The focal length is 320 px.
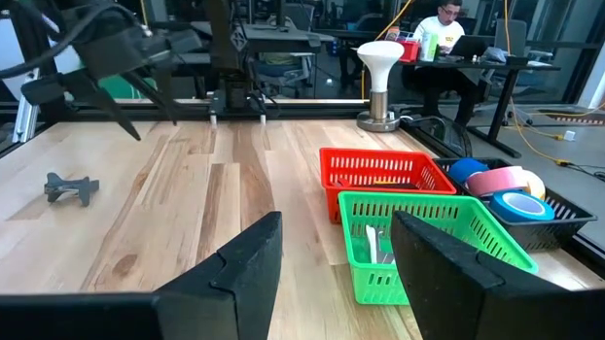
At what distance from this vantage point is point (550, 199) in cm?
36.1

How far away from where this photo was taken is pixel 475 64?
6.685ft

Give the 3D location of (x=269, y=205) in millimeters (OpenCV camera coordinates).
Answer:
(-43, 47, 418)

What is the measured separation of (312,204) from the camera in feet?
1.394

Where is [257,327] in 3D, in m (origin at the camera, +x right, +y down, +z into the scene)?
(-0.011, 0.038, 0.076)

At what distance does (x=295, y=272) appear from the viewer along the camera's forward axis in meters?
0.312

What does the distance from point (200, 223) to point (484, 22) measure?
3.519 meters

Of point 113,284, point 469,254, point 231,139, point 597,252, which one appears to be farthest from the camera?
point 231,139

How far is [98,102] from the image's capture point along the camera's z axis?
1.142 feet

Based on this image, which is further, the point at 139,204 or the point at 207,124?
the point at 207,124

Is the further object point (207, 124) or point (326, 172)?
point (207, 124)

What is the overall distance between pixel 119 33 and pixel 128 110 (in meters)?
0.457

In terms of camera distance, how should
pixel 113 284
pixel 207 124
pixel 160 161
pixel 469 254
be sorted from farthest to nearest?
pixel 207 124 > pixel 160 161 > pixel 113 284 > pixel 469 254

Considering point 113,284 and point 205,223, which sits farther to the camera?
point 205,223

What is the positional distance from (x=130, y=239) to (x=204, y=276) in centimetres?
33.1

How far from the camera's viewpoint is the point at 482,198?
362mm

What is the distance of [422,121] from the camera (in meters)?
0.716

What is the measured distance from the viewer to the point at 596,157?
112.79 inches

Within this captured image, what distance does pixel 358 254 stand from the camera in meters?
0.328

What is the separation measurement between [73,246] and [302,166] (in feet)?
1.043

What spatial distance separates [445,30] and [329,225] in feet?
7.286

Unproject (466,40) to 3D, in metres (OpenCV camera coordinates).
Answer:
(1.124, -0.890, 2.126)

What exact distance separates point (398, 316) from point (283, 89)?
131.13 inches
